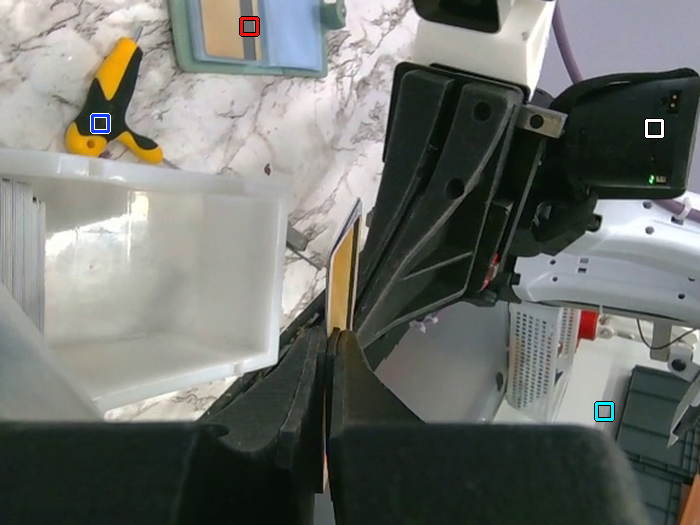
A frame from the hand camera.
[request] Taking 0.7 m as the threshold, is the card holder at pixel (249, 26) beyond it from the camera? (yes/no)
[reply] No.
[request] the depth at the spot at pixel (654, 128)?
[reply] 0.237 m.
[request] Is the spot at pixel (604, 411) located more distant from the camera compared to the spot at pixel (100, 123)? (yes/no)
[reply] Yes.
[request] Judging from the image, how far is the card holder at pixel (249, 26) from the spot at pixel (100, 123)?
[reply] 0.143 m.
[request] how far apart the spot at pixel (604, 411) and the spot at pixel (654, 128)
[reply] 2.615 m.
